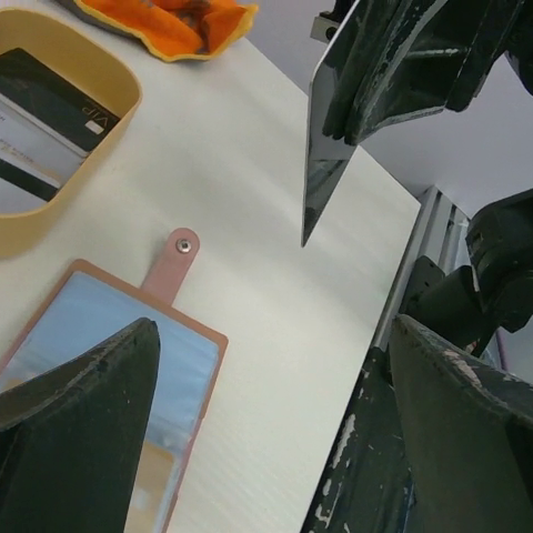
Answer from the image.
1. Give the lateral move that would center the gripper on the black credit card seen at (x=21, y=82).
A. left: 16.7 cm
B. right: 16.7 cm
A
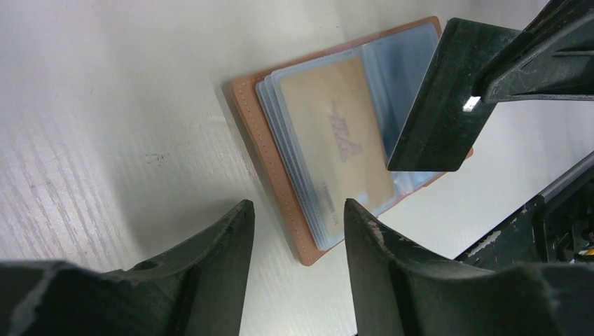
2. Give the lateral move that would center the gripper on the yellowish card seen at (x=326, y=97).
right: 1.5 cm
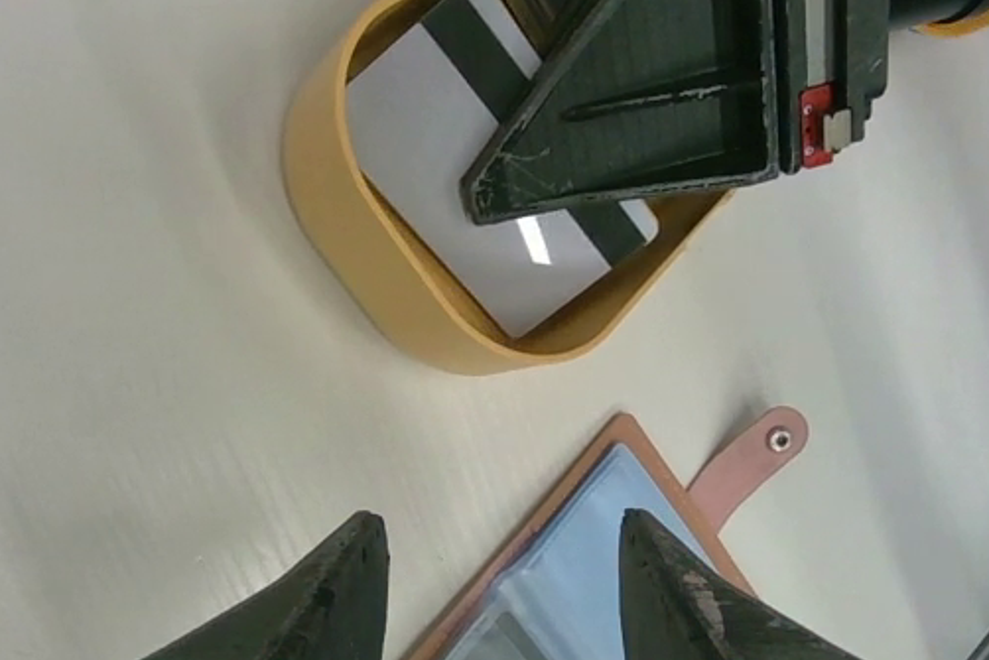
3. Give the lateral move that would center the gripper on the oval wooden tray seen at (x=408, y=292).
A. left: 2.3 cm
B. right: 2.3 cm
A
